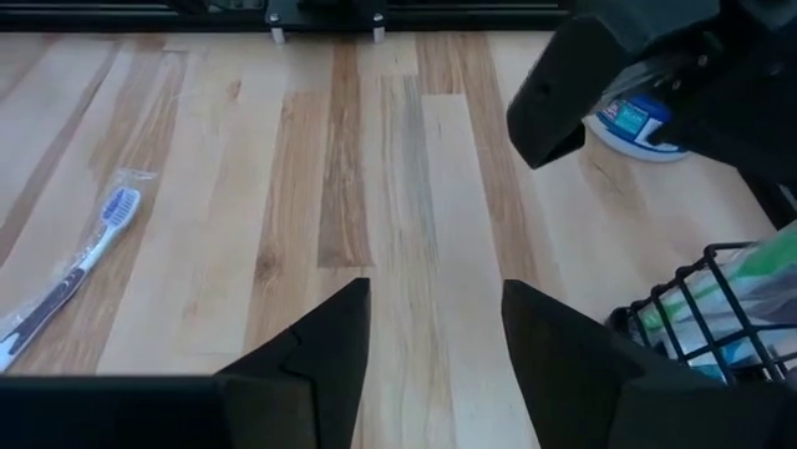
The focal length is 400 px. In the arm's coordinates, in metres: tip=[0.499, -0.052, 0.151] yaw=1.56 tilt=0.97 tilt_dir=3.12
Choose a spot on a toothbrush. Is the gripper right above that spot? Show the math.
Toothbrush: pixel (120, 207)
Where the gripper would land: (411, 410)
Offset right in the picture ≈ -0.212 m
Offset up in the picture ≈ 0.130 m
Picture right, in the arm's axes = (cos(yaw), sin(yaw)) = (cos(1.56), sin(1.56)) = (0.011, 1.000)
Picture up, in the arm's axes = (-sin(yaw), cos(yaw)) = (-1.000, 0.011)
Move = offset right × picture right + offset up × picture up = -0.212 × (0.011, 1.000) + 0.130 × (-1.000, 0.011) = (-0.132, -0.211) m
Target = tip + move = (0.499, -0.052) + (-0.132, -0.211) = (0.367, -0.263) m
Length of the move = √((-0.132)² + (-0.211)²) = 0.249 m
Lined up (within 0.02 m)? 0.249 ≥ 0.02, so no
